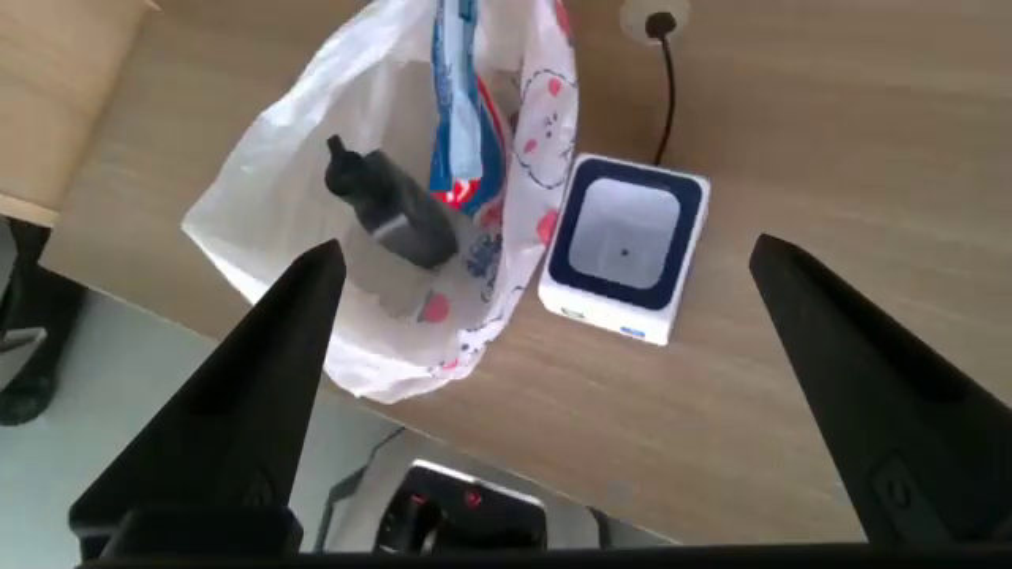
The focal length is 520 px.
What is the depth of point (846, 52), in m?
0.394
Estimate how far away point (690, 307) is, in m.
0.384
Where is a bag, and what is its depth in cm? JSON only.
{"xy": [419, 321], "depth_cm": 42.8}
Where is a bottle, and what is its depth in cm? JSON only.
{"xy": [399, 212], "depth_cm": 35.2}
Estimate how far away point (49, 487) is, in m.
1.381
